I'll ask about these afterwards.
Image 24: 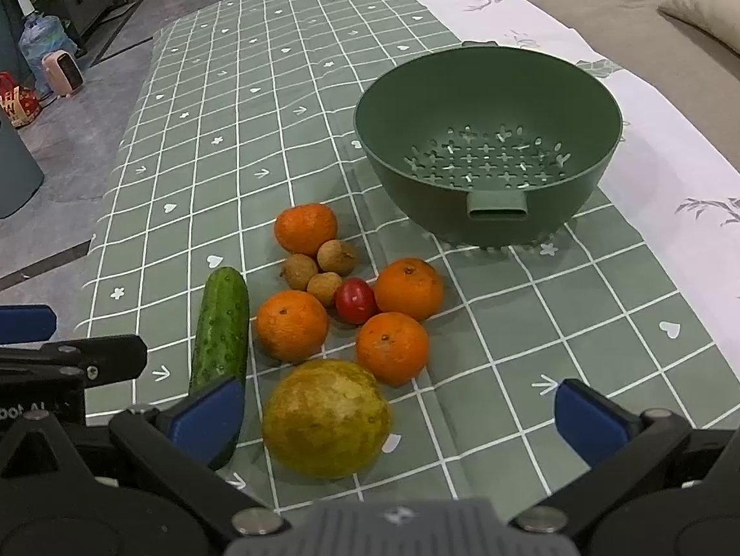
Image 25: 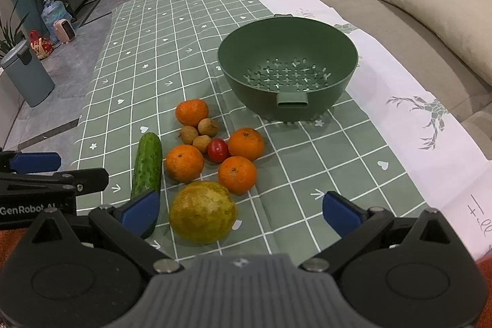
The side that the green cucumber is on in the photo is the left.
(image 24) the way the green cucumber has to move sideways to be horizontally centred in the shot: right.
